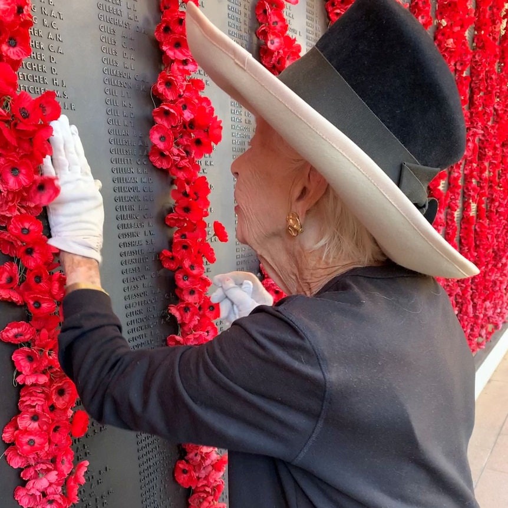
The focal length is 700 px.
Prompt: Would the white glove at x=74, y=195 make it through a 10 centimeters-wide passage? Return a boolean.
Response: True

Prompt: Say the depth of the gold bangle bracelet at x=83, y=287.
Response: Roughly 94.9 centimeters

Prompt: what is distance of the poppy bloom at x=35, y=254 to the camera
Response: Roughly 96.9 centimeters

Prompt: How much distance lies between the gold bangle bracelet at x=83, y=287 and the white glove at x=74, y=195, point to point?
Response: Roughly 12.8 centimeters

